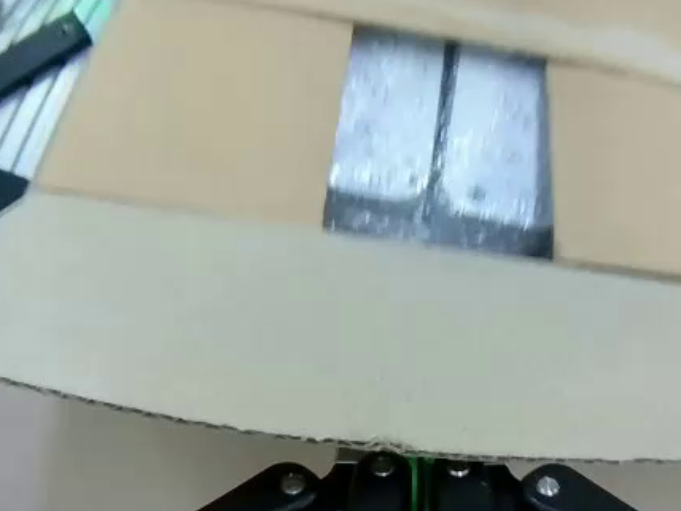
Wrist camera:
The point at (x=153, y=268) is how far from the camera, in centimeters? The depth of the point at (x=153, y=268) is 19 centimeters.
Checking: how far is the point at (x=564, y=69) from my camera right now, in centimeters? The point at (x=564, y=69) lies at roughly 27 centimeters from the camera.
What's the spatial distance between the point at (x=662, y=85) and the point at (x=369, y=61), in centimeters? The distance separating the point at (x=662, y=85) and the point at (x=369, y=61) is roughly 16 centimeters.
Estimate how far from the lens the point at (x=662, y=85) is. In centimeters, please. From the lens, the point at (x=662, y=85) is about 27 centimeters away.
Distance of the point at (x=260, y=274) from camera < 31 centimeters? Yes
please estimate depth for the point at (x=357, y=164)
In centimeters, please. The range from the camera to the point at (x=357, y=164) is 28 centimeters.
